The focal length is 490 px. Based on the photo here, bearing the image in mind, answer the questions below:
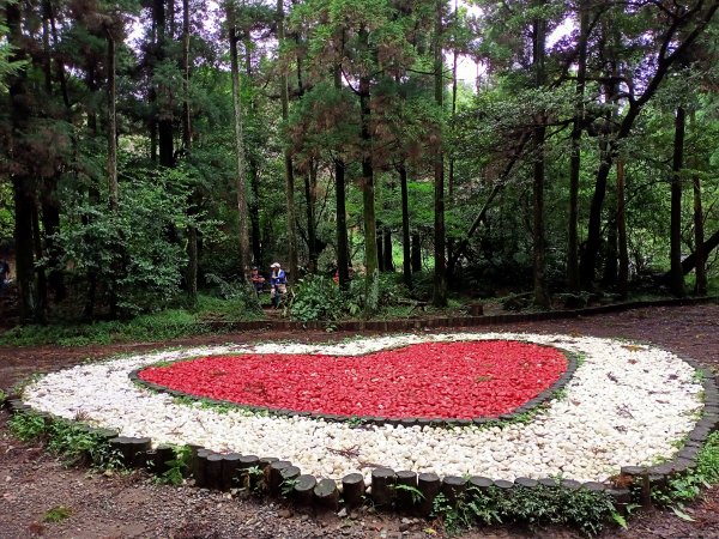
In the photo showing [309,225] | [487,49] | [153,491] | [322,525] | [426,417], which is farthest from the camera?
[309,225]

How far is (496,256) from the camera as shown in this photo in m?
16.2

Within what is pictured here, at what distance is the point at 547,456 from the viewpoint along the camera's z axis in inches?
143

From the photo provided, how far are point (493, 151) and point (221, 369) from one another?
861 centimetres

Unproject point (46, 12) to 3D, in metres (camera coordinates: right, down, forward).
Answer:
(-7.55, -6.19, 11.73)

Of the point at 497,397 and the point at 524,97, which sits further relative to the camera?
the point at 524,97

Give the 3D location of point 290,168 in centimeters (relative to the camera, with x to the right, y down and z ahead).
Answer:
(-193, -283, 1362)

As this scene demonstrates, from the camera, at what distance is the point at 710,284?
621 inches

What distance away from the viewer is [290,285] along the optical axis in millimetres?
13797

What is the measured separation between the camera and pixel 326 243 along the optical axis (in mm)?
22109

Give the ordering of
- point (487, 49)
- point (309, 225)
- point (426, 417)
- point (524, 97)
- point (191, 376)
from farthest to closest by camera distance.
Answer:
1. point (309, 225)
2. point (487, 49)
3. point (524, 97)
4. point (191, 376)
5. point (426, 417)

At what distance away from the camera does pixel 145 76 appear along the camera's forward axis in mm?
14398

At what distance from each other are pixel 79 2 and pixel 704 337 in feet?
44.5

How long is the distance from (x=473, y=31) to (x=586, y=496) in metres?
12.1

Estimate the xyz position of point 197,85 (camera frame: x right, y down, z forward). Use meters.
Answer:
(-4.74, -5.37, 14.23)

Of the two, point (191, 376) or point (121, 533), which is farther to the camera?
point (191, 376)

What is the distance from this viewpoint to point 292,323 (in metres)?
11.1

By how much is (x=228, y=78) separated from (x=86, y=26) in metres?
6.71

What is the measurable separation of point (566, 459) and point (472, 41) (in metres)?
11.4

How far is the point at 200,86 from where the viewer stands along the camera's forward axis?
14578 mm

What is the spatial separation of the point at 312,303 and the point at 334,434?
7443 mm

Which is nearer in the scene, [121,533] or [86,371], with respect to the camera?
[121,533]

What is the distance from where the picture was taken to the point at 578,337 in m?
8.66
